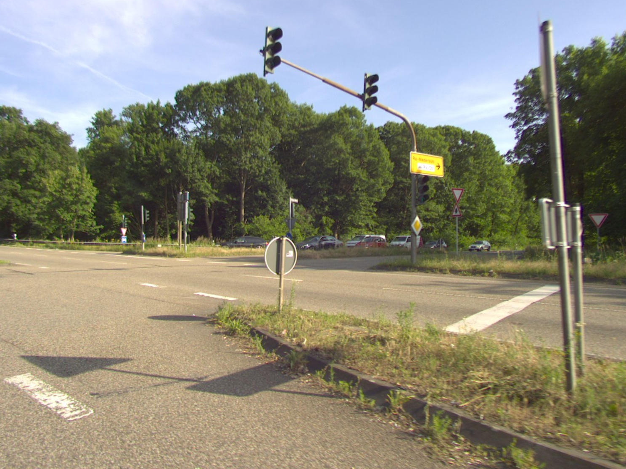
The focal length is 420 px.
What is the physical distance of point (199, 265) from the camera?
1915cm

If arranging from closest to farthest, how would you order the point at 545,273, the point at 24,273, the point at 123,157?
1. the point at 545,273
2. the point at 24,273
3. the point at 123,157

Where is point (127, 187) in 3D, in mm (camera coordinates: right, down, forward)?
(-24630, -6032, 54125)

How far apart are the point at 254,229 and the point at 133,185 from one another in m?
18.5

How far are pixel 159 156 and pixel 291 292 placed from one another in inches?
1815

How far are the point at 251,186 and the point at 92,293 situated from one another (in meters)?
57.0

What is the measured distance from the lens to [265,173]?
205ft

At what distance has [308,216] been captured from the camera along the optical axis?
6198cm

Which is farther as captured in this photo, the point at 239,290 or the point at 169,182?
the point at 169,182

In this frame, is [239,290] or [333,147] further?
[333,147]

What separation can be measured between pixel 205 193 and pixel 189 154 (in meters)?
5.28

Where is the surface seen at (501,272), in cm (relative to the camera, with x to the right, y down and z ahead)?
(611, 121, 1413)

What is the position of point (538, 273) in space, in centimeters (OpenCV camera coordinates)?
(691, 116, 1345)

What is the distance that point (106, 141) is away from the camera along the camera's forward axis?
215 ft

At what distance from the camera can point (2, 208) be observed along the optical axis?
53.4 metres

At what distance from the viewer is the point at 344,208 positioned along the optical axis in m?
62.0

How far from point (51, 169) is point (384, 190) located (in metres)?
49.2

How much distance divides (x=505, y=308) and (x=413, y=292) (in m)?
2.45

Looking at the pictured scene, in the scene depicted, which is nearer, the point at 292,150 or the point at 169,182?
the point at 169,182

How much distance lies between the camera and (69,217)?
47929mm

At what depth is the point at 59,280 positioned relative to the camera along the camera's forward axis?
12.9 m

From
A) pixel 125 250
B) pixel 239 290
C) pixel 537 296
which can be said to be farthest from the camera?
pixel 125 250

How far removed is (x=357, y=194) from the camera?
6116 cm
